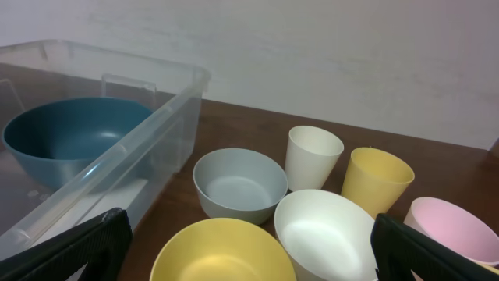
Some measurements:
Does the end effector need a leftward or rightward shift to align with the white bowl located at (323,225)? right
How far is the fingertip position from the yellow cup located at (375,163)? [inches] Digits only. 12.4
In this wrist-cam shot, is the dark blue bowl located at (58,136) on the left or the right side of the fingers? left
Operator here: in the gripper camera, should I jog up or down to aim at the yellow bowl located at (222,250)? down
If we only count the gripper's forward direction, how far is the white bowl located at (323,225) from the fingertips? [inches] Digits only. 6.9
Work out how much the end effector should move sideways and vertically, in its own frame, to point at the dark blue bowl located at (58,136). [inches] left: 10.4, down: 2.8
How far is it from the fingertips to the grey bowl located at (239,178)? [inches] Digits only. 11.3
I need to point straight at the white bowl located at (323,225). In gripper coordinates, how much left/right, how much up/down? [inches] right: 3.7, down: 6.3
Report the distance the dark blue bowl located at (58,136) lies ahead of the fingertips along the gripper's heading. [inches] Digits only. 9.6
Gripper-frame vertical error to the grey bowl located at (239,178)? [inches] down: 5.5
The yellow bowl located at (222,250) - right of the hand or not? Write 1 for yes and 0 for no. 0
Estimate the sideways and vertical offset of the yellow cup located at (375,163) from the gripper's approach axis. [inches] right: 7.0, down: 4.2
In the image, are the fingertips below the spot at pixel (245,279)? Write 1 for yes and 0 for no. 0
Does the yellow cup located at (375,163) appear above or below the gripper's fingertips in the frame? above
